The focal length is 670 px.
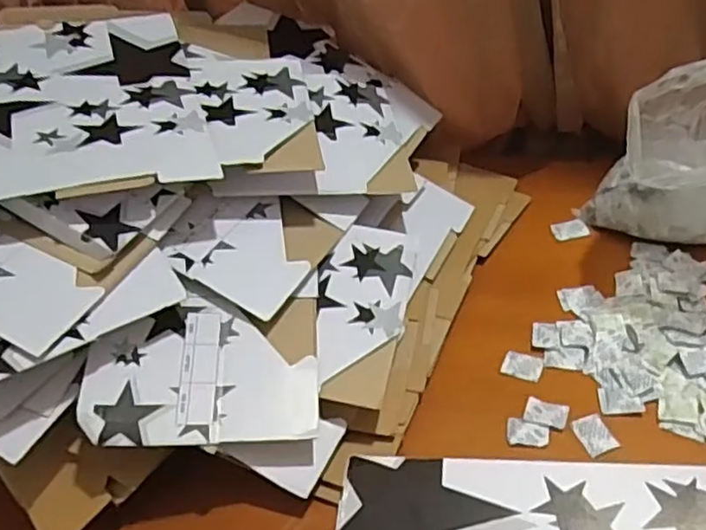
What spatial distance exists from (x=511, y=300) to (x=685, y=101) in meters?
0.277

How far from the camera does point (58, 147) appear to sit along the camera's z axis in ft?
2.105

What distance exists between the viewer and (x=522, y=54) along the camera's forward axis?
826mm

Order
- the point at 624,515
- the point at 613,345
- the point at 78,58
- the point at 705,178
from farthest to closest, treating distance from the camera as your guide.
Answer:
the point at 78,58 > the point at 613,345 > the point at 705,178 > the point at 624,515

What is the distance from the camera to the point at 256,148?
2.165 ft

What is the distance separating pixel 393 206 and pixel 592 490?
0.406 m

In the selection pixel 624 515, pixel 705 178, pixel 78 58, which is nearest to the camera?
pixel 624 515

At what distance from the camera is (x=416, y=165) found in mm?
871

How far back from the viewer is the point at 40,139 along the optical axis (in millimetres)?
647

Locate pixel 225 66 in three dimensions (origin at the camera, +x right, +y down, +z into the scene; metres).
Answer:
(-0.147, -0.229, 0.778)

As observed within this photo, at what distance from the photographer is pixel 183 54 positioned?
2.552ft

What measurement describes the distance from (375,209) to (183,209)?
212mm

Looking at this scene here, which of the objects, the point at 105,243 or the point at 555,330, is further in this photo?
the point at 555,330

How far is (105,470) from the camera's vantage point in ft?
2.040

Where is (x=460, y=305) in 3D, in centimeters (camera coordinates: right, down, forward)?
(12.0, 4.5, 73.6)

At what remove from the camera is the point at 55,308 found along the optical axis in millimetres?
571

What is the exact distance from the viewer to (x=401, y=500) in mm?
496

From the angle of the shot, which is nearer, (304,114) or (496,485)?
(496,485)

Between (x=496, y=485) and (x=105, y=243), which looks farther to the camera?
(x=105, y=243)

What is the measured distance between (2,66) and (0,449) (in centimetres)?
41.2

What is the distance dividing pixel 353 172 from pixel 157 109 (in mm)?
210

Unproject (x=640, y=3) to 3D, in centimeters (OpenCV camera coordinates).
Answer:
(32.6, -29.6, 73.6)

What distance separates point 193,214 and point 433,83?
383mm
